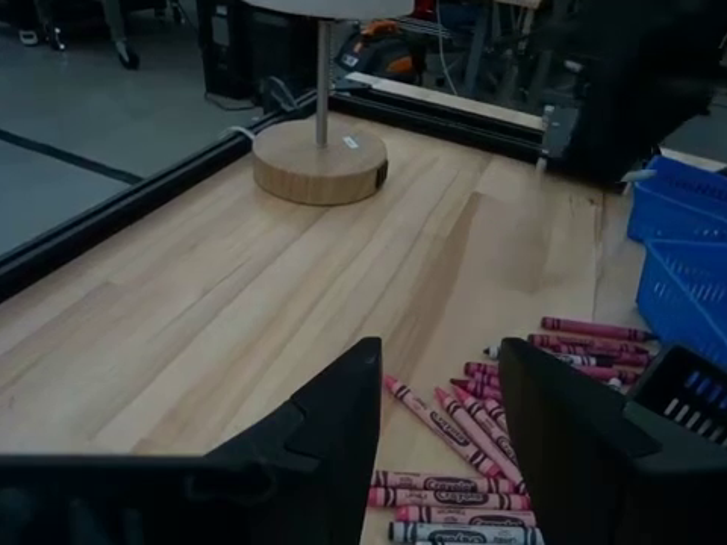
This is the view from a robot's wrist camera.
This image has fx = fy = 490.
Query: Toward the crayon seen at [432, 418], does the lamp seen at [324, 168] need to move up or down in the image?
[A] up [B] down
Result: [B]
Query: Hey, can you tell me whether the gripper is to the left of the lamp seen at [324, 168]?
[A] No [B] Yes
Result: [A]
Query: Looking at this image, if the gripper moves 20 cm forward, will the fingertips stop short of the lamp seen at [324, 168]?
[A] Yes [B] No
Result: [A]
Query: Along the gripper's pointing axis, does a displacement of 11 cm leave the fingertips short of the plane level with the crayon seen at [432, 418]?
[A] No [B] Yes
Result: [B]
